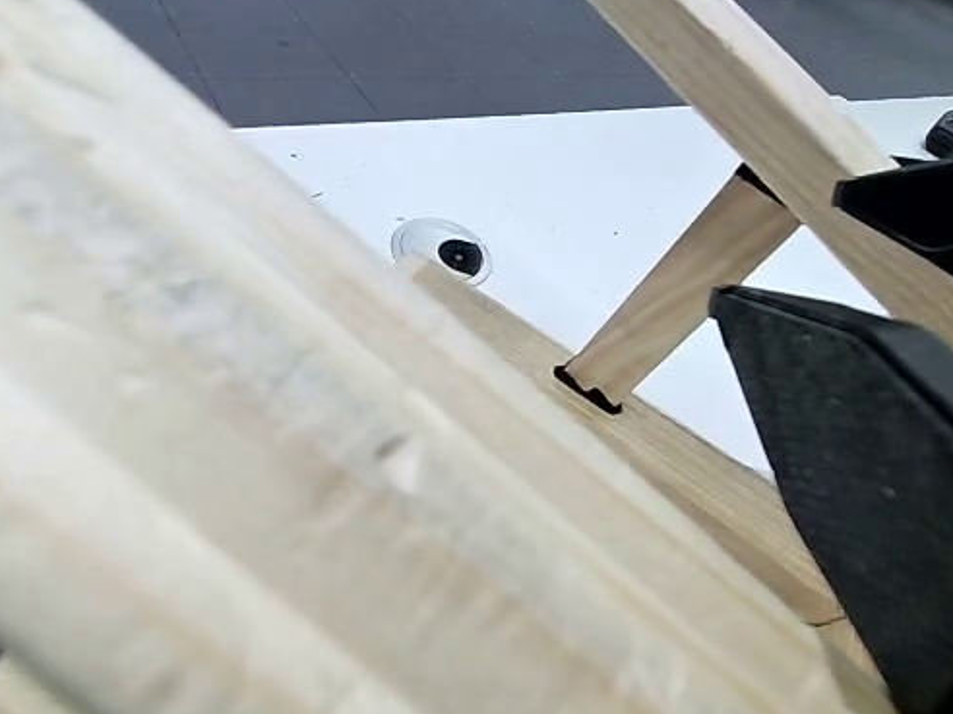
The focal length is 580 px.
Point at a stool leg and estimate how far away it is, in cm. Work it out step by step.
Pixel: (742, 225)
Endpoints: (651, 271), (704, 317)
Size in the image = √((704 - 651)² + (317 - 271)²) = 70 px
Actual size ≈ 2.7 cm
Depth = focal length × actual size / size in the image = 580 × 2.7 / 70 = 22.4 cm
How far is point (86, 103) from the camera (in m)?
0.071
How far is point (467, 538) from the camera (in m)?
0.060
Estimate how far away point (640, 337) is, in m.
0.247
